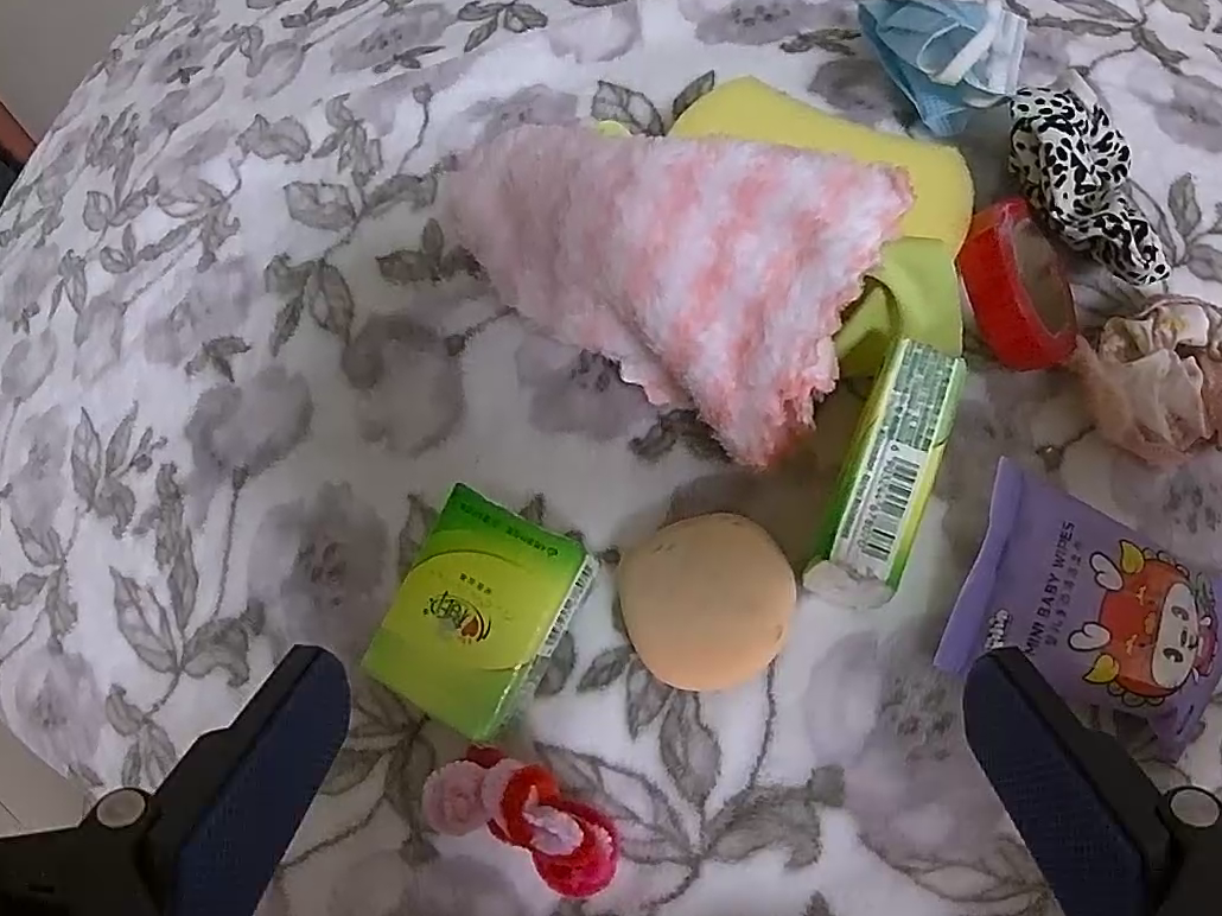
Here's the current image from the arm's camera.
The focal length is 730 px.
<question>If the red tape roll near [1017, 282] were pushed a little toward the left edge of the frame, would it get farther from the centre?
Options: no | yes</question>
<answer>no</answer>
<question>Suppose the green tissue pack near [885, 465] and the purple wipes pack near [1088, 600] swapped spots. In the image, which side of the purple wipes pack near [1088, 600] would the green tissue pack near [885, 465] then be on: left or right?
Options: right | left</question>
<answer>right</answer>
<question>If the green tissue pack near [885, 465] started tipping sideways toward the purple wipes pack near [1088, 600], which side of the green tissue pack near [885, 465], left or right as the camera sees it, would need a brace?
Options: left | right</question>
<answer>right</answer>
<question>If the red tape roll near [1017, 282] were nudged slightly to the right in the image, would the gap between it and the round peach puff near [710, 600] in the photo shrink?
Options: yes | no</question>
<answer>no</answer>
